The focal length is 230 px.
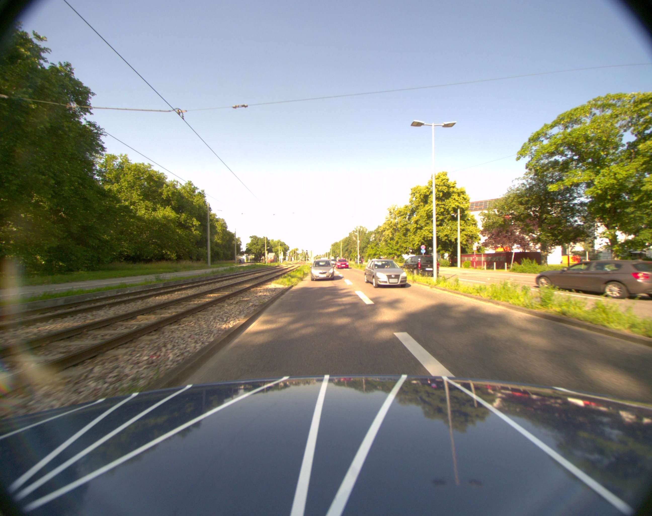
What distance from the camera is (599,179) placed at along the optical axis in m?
13.8

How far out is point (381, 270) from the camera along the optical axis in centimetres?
1301

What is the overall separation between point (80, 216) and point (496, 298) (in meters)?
31.1

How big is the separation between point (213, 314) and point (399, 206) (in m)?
67.6

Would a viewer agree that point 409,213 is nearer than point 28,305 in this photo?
No

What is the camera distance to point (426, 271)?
16953 mm

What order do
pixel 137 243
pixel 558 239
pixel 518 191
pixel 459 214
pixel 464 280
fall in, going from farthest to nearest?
pixel 137 243
pixel 459 214
pixel 518 191
pixel 558 239
pixel 464 280

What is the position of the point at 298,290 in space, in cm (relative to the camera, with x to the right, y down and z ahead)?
(-155, 161, 1231)

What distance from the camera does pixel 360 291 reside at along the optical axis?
38.3 ft

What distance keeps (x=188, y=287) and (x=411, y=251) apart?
53506 mm

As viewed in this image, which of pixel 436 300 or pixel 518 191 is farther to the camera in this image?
pixel 518 191

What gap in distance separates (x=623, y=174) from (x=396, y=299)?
16.4 m

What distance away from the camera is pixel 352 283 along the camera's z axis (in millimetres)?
15556

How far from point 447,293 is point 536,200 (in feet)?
63.3

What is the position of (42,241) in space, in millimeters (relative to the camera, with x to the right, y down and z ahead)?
(-20061, -1324, 16124)

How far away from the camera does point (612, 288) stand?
27.6 ft

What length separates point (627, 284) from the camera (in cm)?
798

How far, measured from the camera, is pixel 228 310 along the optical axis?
7310 millimetres

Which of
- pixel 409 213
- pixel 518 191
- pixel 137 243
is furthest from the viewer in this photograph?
pixel 409 213

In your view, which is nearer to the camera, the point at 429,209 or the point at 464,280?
the point at 464,280

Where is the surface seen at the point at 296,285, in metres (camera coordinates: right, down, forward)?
(-1.91, 1.54, 14.11)

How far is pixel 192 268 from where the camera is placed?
92.0 feet

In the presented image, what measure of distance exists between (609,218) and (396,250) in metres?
50.1
